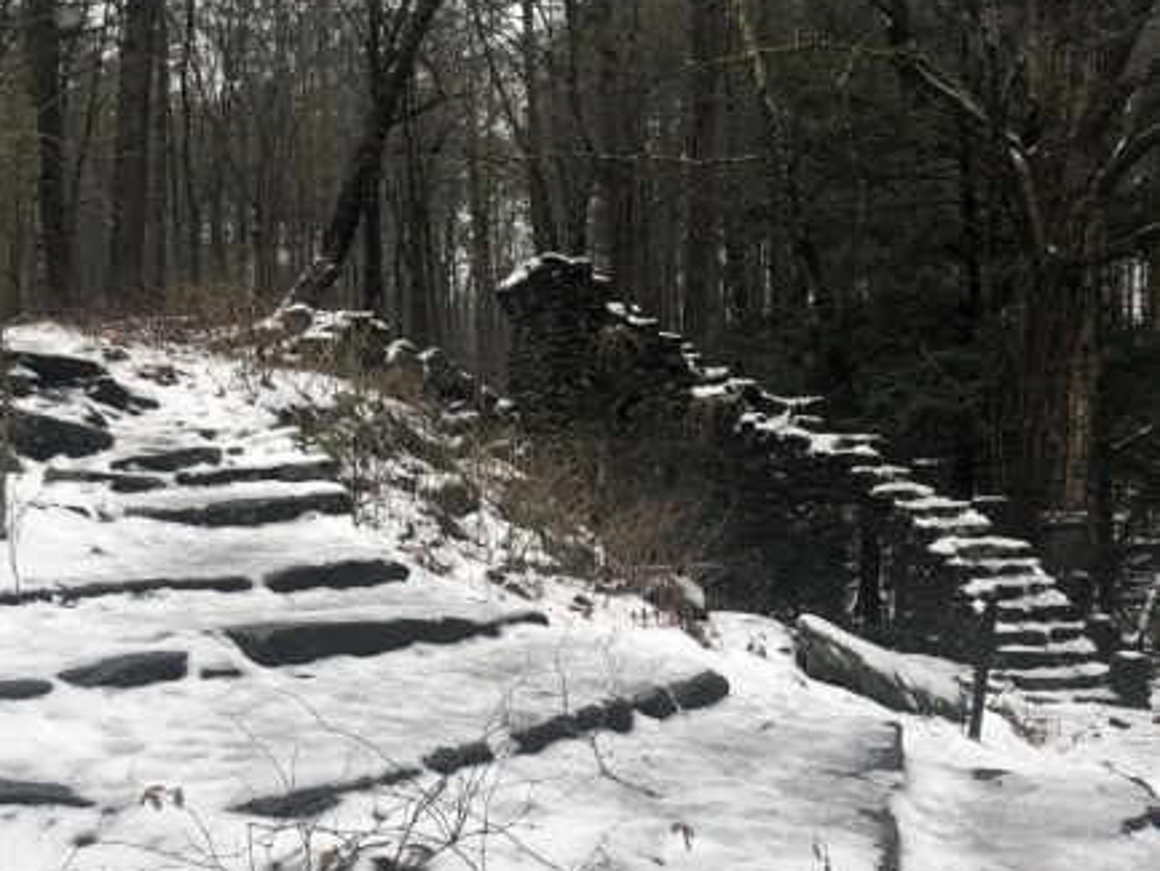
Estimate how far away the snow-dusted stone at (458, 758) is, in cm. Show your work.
Opposite edges: (425, 767), (491, 747)
Actual size ≈ 20.8 cm
Size in the image = √((491 − 425)² + (767 − 747)²) = 69 px
Focal length ≈ 1010 px
Depth = focal length × actual size ÷ size in the image = 1010 × 20.8 ÷ 69 = 304.5 cm
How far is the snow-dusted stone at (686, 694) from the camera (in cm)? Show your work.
Opposite edges: (636, 711), (728, 681)
Actual size ≈ 39.0 cm
Size in the image = √((728 − 636)² + (711 − 681)²) = 97 px
Depth = focal length × actual size ÷ size in the image = 1010 × 39.0 ÷ 97 = 406.1 cm
